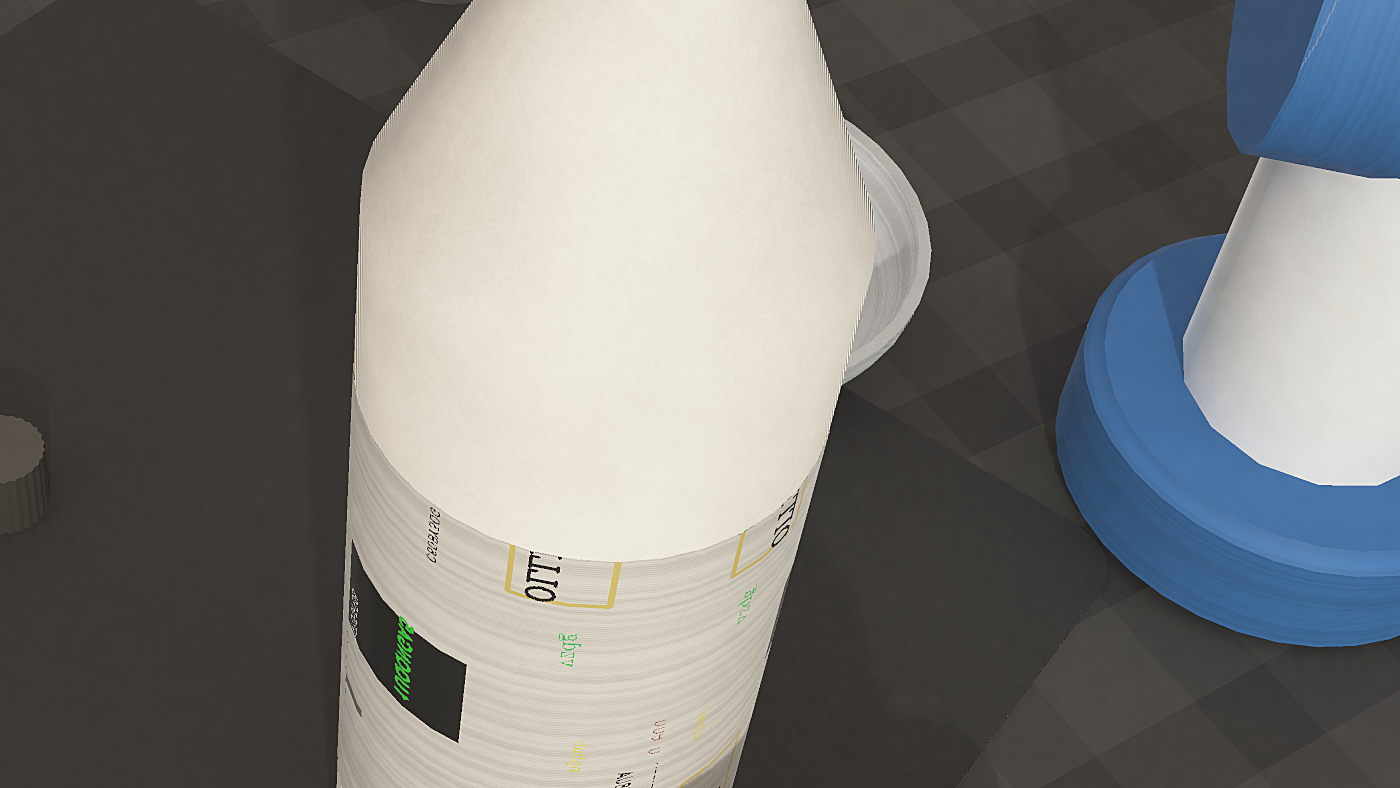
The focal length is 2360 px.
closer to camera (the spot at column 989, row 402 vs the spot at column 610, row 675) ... spot at column 610, row 675
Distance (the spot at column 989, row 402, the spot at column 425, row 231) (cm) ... 28.6
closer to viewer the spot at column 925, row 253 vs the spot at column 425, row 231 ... spot at column 425, row 231
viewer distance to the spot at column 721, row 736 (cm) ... 40.8
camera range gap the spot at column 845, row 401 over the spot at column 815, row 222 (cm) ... 25.5
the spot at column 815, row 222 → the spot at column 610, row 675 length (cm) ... 8.7
